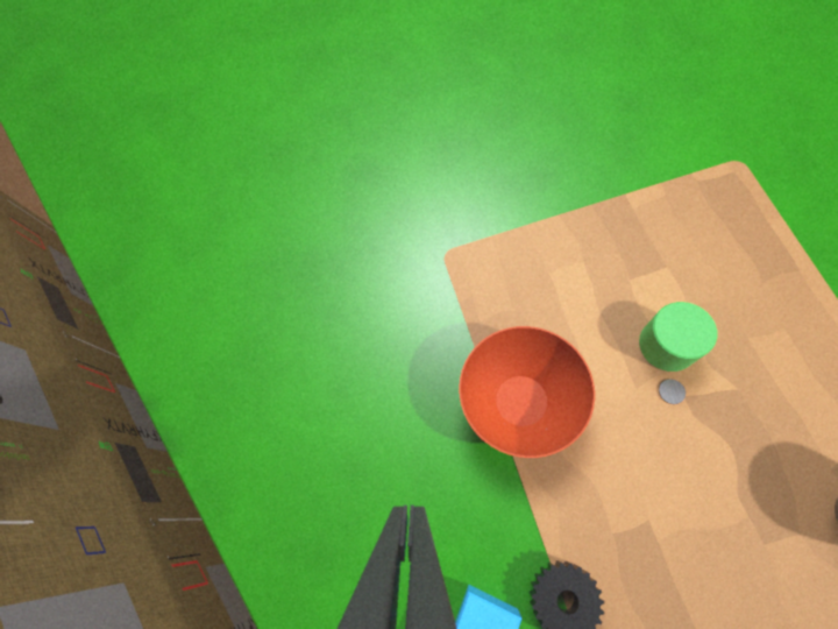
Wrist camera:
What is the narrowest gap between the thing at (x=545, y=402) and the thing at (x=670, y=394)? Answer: 7 cm
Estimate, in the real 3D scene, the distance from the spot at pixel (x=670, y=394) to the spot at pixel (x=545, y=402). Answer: 9 cm
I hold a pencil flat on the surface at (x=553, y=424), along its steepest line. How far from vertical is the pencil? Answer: 41 degrees
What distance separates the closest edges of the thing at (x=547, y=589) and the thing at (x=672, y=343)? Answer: 15 cm
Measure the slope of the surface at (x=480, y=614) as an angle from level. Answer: 0 degrees
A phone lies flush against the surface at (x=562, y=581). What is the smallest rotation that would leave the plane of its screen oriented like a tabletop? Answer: 0 degrees
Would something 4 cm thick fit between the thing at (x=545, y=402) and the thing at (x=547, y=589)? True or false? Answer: true
